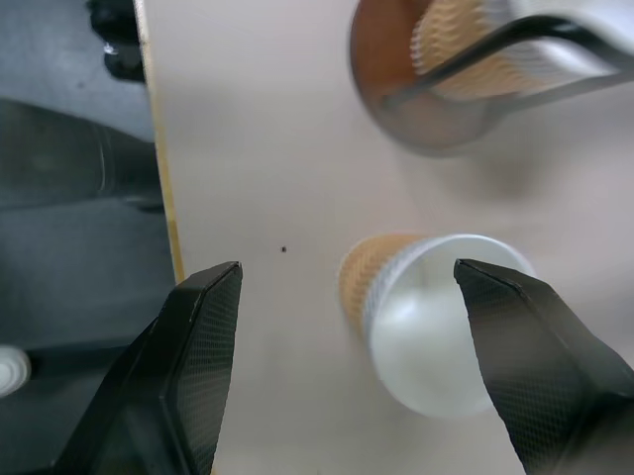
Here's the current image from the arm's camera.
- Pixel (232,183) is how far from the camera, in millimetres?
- 216 millimetres
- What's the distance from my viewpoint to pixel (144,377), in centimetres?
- 5.9 centimetres
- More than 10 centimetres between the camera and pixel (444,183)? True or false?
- true
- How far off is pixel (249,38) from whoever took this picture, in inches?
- 8.2 inches
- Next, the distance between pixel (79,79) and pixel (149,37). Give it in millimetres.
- 813 millimetres
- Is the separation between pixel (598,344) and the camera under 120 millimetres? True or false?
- true
